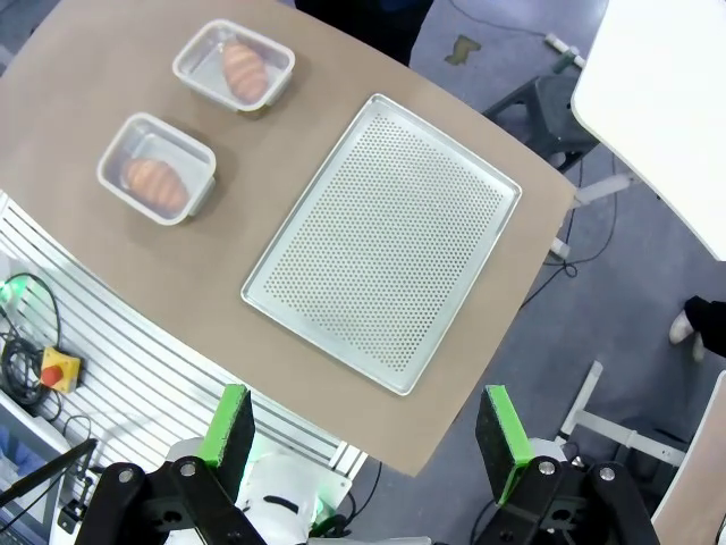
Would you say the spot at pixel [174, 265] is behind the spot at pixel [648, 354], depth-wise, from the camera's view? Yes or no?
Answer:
no
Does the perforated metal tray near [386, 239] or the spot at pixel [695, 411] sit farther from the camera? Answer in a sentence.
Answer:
Out of the perforated metal tray near [386, 239] and the spot at pixel [695, 411], the one further from the camera is the spot at pixel [695, 411].
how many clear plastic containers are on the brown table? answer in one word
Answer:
two
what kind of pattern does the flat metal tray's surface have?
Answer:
it's covered in rows of small round holes.
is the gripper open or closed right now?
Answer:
the gripper is open, with its two fingers spread well apart.
